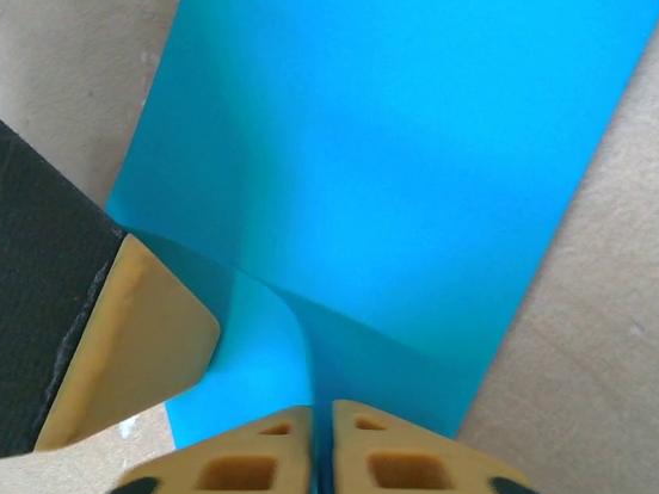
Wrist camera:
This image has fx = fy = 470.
distance from camera to the paper located at (420, 150)? Give it in inches. Just the number. -> 3.5
What's the depth to the point at (90, 291)? Give it in inches. Just the number. -> 2.8
The point at (290, 228) vs the point at (642, 477): how much deeper into the scene is the first? Give it in inches. Just the number. -> 1.0
What's the extra depth of the point at (232, 401) beyond the point at (585, 483)? Give it in inches. Just the number. -> 1.1
